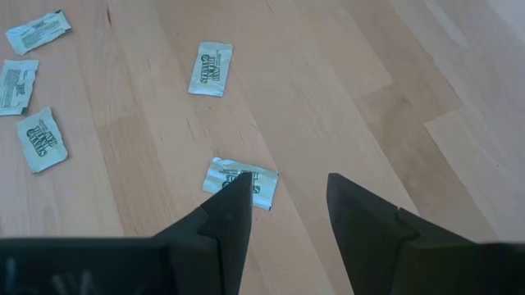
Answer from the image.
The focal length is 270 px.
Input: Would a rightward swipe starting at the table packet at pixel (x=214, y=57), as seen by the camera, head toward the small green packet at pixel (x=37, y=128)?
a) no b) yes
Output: a)
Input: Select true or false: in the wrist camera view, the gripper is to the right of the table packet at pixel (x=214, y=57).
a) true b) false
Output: a)
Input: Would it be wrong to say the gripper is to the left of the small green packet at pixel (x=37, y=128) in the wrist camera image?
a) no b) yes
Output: b)
